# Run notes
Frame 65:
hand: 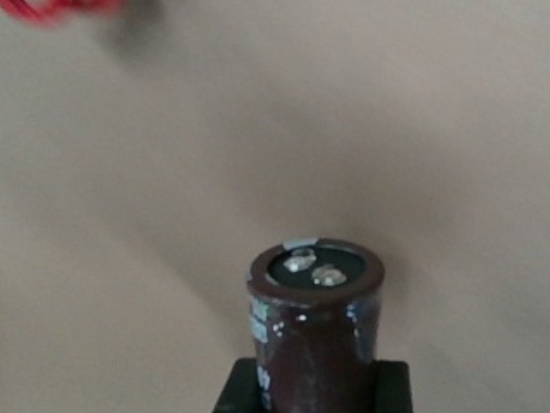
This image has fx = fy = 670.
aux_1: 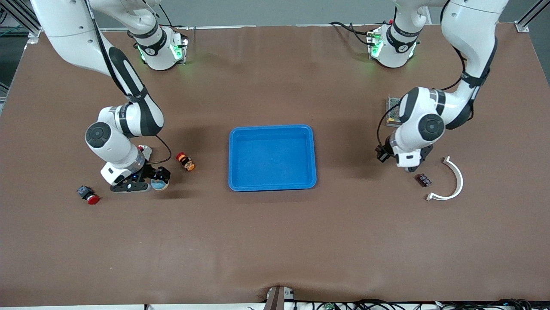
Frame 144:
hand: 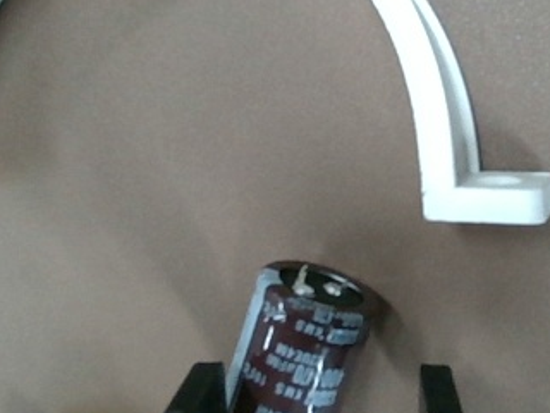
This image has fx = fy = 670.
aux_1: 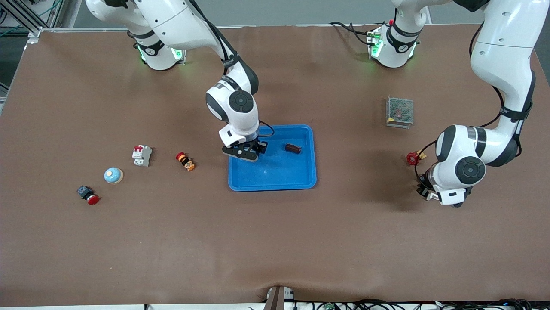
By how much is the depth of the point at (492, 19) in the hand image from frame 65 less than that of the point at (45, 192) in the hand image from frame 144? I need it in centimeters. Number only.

5.5

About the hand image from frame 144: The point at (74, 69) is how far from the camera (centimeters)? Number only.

19.7

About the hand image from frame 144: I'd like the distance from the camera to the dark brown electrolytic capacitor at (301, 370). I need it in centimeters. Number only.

15.2

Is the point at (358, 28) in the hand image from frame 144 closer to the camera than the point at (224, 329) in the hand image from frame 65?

Yes

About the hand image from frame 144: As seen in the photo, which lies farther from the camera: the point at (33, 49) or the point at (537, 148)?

point at (33, 49)

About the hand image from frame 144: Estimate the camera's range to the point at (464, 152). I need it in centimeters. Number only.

14.6

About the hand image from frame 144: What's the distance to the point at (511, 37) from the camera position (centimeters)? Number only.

15.0

